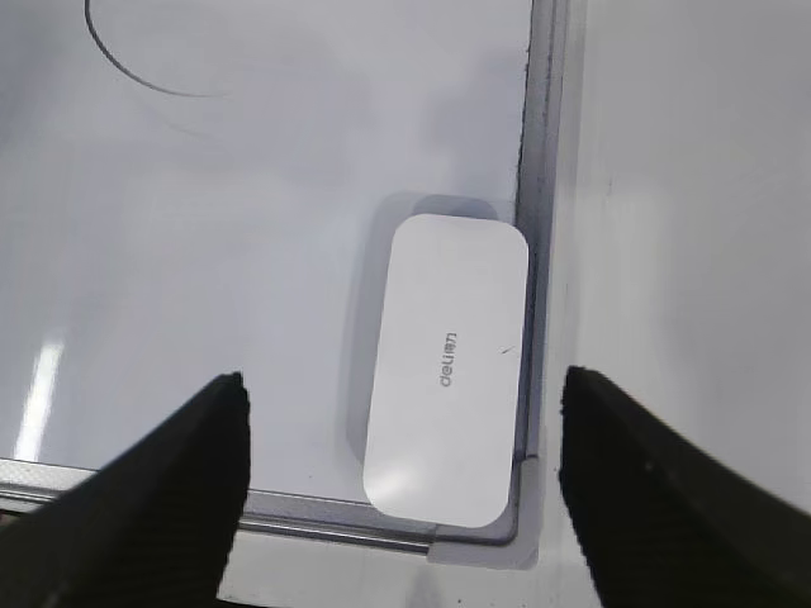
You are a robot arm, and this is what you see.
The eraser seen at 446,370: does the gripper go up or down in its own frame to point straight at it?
down
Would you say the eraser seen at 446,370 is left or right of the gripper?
right
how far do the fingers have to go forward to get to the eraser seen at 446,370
approximately 12.2 centimeters
